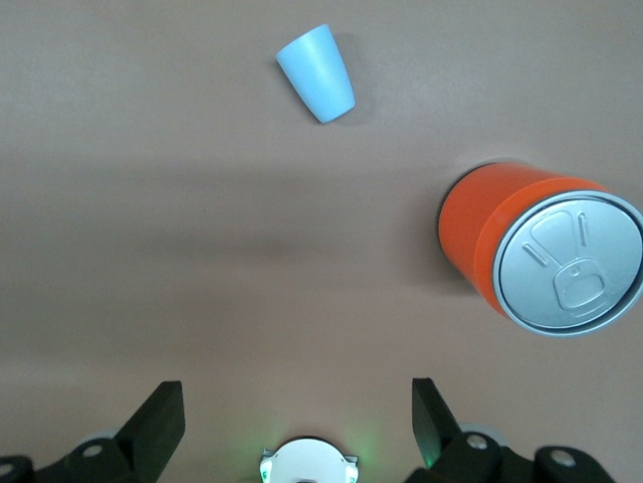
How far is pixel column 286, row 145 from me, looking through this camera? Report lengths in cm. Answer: approximately 57.7cm
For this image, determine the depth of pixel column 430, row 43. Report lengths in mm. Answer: approximately 530mm
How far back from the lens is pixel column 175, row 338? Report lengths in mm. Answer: approximately 681mm
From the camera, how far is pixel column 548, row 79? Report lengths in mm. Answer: approximately 537mm
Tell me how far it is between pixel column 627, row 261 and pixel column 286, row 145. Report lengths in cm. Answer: approximately 44.2cm
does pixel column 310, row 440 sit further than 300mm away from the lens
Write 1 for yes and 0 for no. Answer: 1
